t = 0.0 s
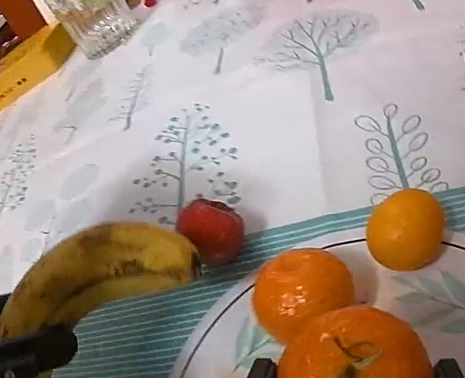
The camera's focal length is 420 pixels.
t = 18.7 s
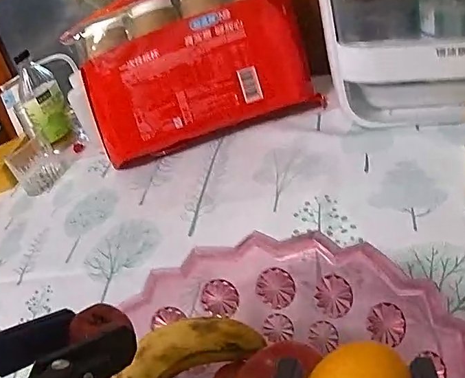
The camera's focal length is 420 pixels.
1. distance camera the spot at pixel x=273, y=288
Roughly 0.289 meters from the viewpoint.
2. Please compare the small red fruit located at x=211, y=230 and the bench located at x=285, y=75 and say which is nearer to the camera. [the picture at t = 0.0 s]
The small red fruit is nearer.
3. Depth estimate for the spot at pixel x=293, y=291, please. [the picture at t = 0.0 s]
Estimated at 0.149 meters.
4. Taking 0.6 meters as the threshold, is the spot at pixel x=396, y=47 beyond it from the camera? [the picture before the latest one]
no
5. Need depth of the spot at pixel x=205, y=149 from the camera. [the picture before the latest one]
Maybe 0.276 meters.
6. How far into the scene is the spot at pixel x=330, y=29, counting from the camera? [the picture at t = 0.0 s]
0.312 meters, roughly.
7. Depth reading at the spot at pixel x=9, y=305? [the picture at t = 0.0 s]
I'd say 0.171 meters.
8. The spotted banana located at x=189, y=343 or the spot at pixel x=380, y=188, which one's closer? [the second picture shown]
That's the spotted banana located at x=189, y=343.
